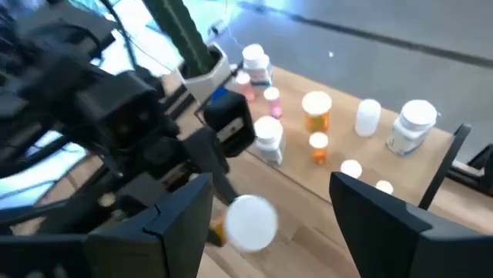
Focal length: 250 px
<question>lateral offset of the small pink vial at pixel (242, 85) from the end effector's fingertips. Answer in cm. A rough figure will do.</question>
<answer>Maybe 3 cm to the left.</answer>
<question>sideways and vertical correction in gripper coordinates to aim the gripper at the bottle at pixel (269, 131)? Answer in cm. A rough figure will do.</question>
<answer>In the gripper's own frame, pointing the fingers straight at the bottle at pixel (269, 131) calls for a shift of 2 cm to the right and 6 cm down.</answer>
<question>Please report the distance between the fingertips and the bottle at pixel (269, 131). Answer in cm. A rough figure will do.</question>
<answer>26 cm, roughly.</answer>
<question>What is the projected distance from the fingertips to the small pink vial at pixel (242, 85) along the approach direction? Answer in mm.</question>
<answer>Roughly 384 mm ahead of the tips.</answer>
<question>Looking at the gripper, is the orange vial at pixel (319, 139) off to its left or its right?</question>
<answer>Should be right.</answer>
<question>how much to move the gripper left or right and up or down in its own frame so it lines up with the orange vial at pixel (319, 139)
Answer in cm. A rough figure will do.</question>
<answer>It's 9 cm to the right and 7 cm down in the gripper's frame.</answer>
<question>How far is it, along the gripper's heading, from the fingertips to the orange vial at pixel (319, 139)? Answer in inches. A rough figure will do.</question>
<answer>I'd say 10 in.</answer>
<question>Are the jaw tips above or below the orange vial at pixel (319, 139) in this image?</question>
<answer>The jaw tips appear below the orange vial at pixel (319, 139) in the image.</answer>
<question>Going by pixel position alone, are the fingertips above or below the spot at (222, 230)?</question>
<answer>The fingertips appear above the spot at (222, 230) in the frame.</answer>
